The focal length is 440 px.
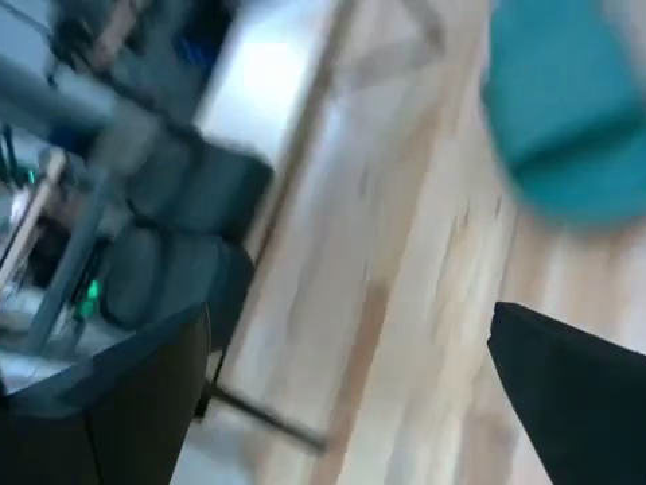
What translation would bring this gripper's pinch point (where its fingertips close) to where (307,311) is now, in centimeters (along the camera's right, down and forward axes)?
(-2.4, 5.4, 35.7)

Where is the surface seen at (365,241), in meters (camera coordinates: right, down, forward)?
(0.043, -0.001, 0.446)

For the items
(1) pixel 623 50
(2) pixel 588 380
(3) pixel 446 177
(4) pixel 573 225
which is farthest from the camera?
(3) pixel 446 177

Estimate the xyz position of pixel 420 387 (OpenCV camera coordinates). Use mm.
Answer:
(76, 114, 343)

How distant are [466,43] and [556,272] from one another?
267 mm

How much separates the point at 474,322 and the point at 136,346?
0.298 m

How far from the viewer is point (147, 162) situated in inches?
15.04

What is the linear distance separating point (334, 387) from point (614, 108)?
0.995 ft

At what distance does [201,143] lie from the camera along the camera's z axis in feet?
1.249

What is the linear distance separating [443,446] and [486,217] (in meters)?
0.179

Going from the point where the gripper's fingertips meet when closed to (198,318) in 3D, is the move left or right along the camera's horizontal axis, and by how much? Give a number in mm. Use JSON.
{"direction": "left", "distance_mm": 35}

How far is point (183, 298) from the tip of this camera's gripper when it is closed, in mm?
222

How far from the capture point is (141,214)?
1.197 feet

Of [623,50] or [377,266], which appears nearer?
[623,50]

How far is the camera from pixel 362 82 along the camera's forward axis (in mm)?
554

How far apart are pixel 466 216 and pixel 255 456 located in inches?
12.31

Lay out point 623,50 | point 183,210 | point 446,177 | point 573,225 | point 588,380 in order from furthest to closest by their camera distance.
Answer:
point 446,177 > point 183,210 > point 573,225 > point 623,50 > point 588,380

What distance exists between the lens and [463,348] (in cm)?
33.1

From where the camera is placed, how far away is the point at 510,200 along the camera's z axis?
0.350 m

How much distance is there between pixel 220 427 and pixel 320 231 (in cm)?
23.9

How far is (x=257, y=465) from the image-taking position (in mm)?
431

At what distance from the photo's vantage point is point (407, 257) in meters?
0.401

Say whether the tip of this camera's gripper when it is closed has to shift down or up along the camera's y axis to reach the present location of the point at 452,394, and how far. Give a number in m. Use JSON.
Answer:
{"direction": "down", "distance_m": 0.092}

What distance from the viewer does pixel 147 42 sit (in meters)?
3.243

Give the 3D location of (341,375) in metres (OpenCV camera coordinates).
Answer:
(0.017, 0.123, 0.402)

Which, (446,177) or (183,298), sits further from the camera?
(446,177)

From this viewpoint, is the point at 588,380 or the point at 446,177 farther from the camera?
the point at 446,177
